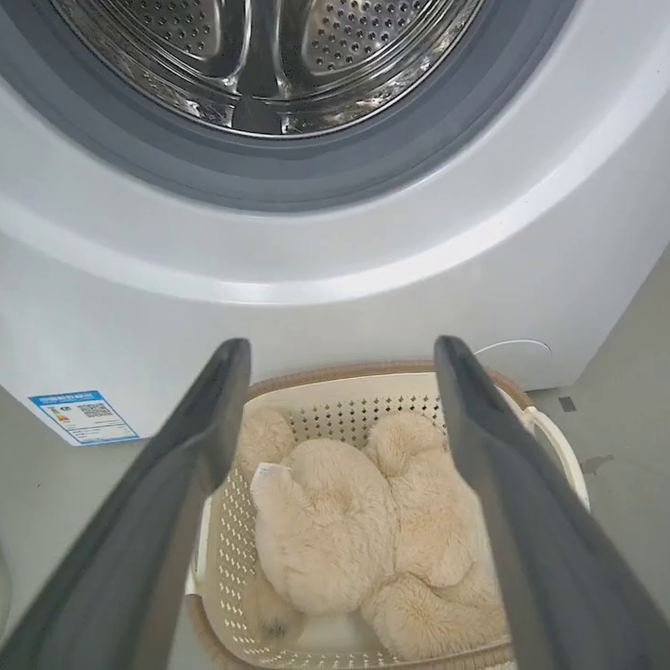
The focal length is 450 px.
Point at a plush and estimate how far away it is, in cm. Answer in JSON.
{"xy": [322, 494], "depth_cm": 36.8}
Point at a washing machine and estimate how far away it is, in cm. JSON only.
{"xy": [335, 180], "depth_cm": 32.0}
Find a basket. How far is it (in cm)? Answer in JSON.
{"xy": [335, 401], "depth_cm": 46.4}
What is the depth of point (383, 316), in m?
0.41
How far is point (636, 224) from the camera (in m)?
0.35
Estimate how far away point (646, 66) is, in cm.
27.2
